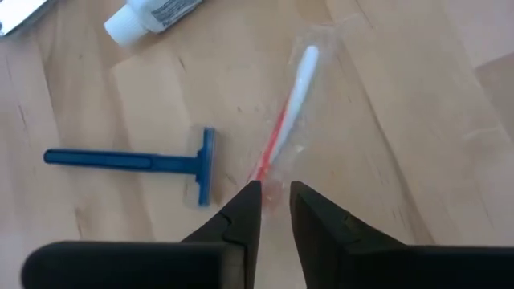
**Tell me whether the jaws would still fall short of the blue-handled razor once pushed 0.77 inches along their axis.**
Yep

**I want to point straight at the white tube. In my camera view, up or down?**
Up

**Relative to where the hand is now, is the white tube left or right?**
Left

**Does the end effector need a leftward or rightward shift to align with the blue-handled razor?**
Left

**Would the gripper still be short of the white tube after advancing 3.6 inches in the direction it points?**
Nope

